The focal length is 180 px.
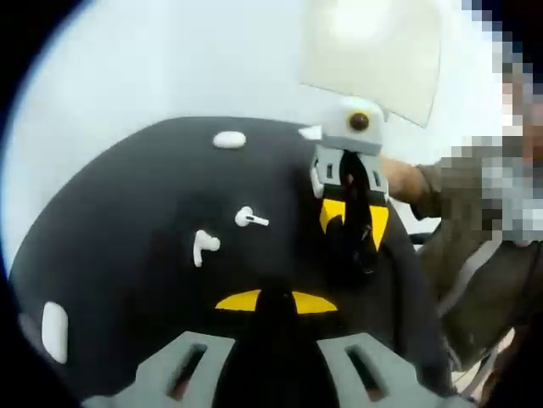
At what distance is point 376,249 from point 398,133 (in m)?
0.680

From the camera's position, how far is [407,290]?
12.8 cm

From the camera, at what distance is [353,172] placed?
204mm

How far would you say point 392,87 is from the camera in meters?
0.439

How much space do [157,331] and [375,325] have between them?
0.528 feet

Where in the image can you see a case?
(55, 331)

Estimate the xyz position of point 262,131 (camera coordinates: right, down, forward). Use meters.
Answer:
(-0.038, -0.205, 0.438)

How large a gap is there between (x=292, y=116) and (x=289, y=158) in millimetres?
367

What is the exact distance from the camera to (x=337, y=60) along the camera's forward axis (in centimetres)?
42.6

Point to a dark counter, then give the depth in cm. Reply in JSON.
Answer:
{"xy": [128, 255], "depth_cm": 12.1}

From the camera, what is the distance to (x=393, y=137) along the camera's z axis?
0.567m

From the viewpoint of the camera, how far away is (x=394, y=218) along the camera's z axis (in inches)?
8.60

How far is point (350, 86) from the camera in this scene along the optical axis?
0.479m

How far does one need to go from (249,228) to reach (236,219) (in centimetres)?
1.5

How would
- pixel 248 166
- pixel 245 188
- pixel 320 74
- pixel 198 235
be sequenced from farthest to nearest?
1. pixel 320 74
2. pixel 248 166
3. pixel 245 188
4. pixel 198 235

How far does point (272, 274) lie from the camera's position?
0.135 m

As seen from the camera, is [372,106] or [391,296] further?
[372,106]

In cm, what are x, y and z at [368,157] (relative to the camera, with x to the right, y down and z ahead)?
(11.5, -6.6, 19.9)

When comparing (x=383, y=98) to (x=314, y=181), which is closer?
(x=314, y=181)
